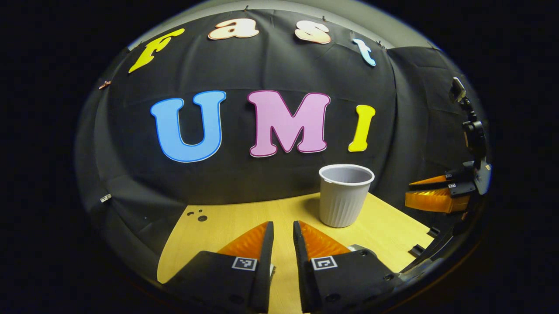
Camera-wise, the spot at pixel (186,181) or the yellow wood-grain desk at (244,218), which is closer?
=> The spot at pixel (186,181)
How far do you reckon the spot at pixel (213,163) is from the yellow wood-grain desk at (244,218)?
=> Approximately 30.5 centimeters
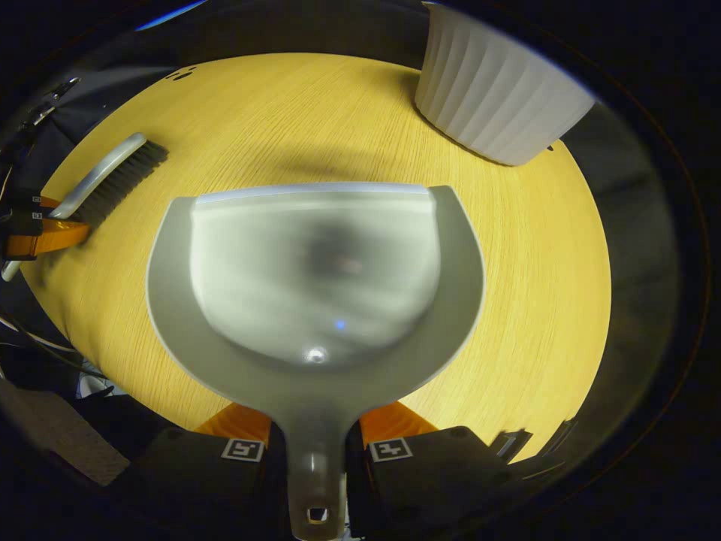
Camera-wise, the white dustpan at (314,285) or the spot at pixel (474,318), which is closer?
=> The spot at pixel (474,318)
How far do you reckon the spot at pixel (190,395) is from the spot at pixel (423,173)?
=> Approximately 30.4 centimeters
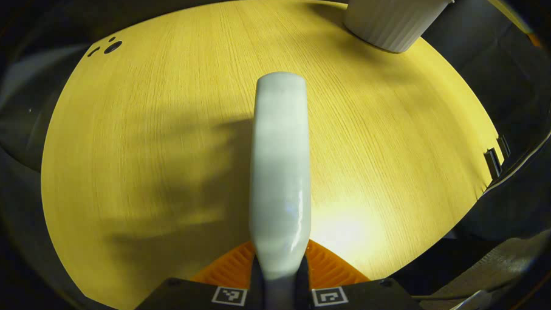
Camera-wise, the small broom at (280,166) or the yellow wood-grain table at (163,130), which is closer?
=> The small broom
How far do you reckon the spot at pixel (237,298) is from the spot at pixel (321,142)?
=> Approximately 19.3 centimeters
